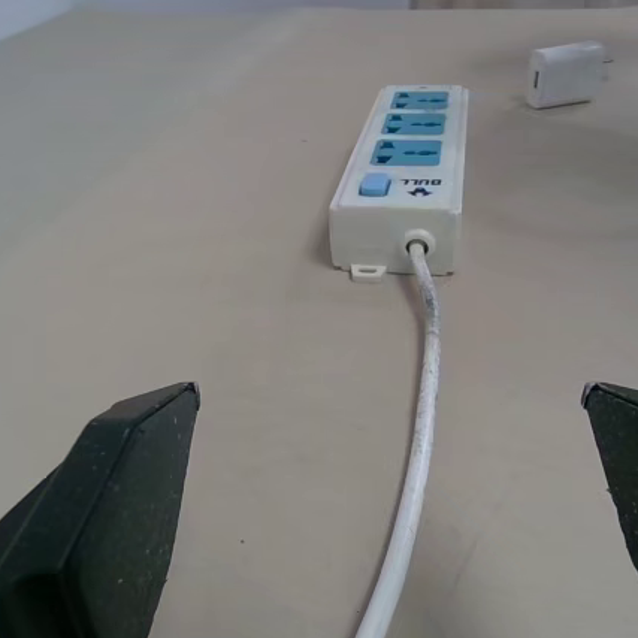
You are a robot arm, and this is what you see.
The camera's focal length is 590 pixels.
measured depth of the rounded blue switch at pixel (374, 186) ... 25.0 cm
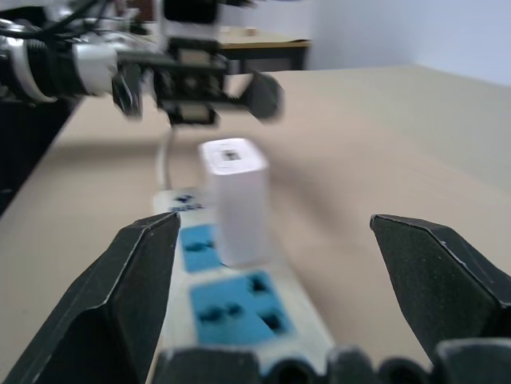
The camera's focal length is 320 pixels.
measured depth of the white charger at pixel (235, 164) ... 14.2 cm
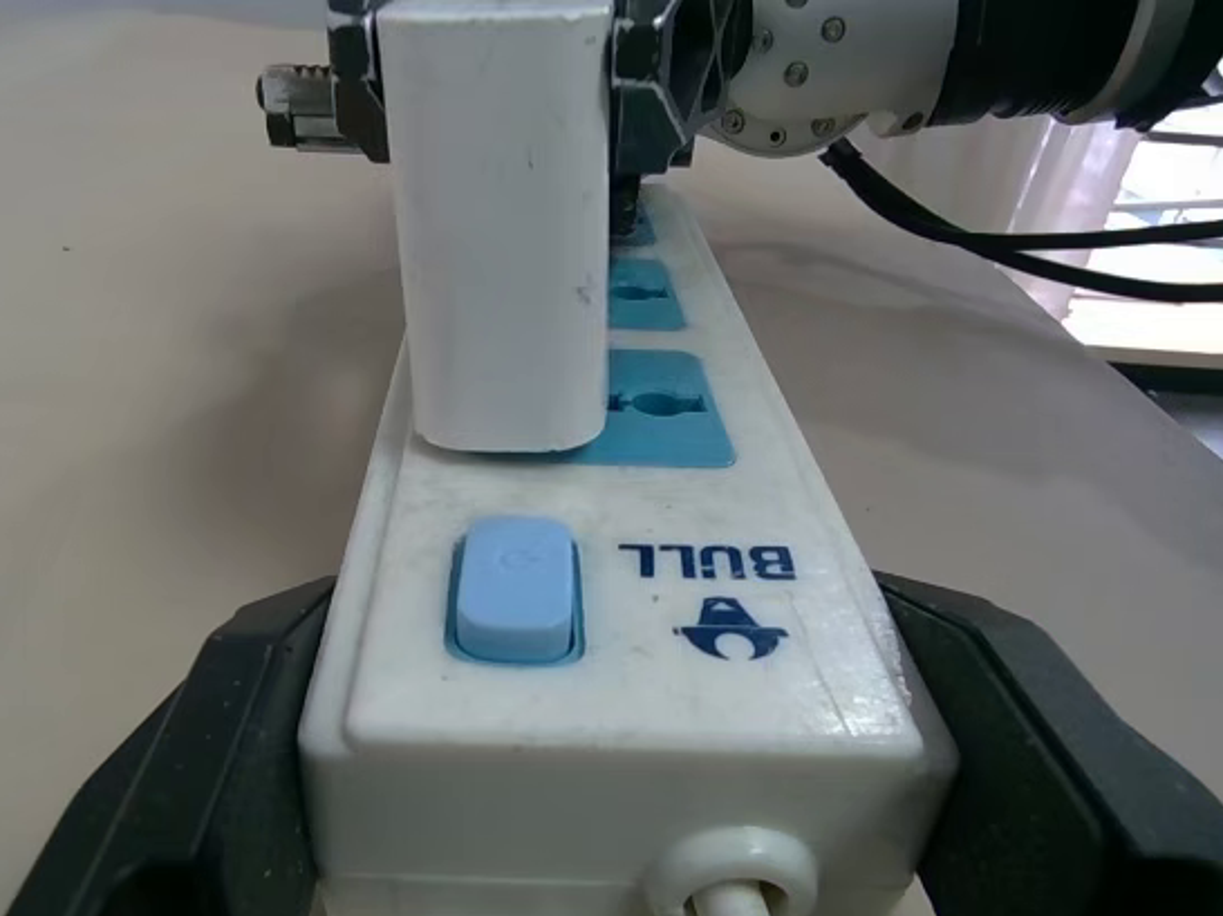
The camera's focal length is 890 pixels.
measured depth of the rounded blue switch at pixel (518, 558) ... 8.7 cm
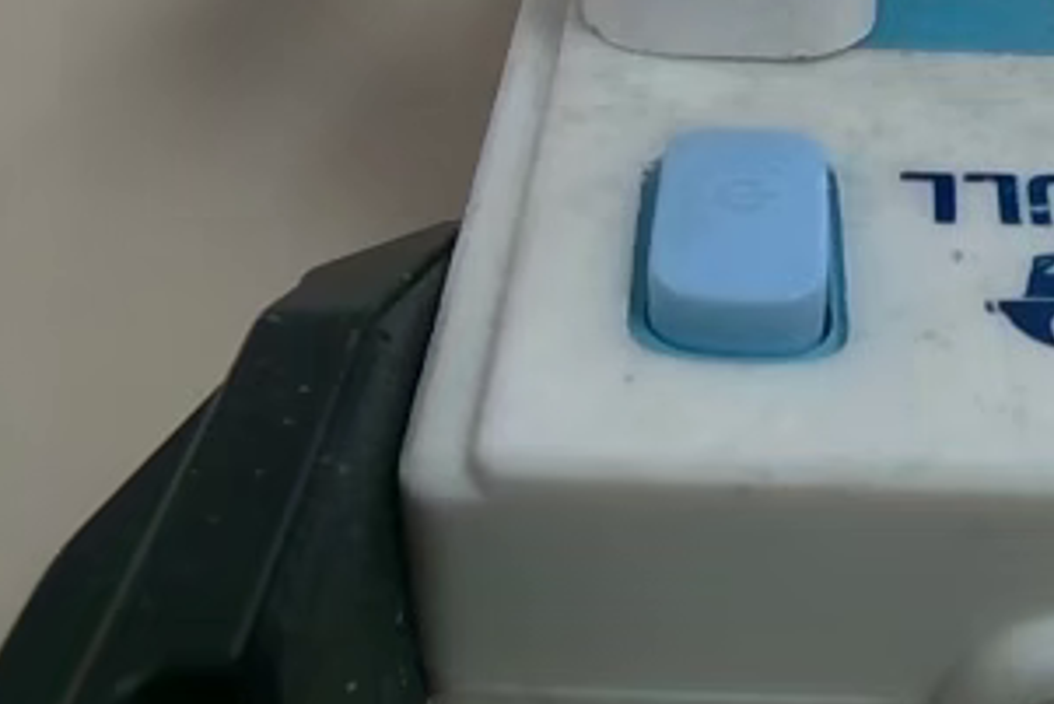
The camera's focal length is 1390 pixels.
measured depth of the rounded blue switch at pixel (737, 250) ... 8.3 cm
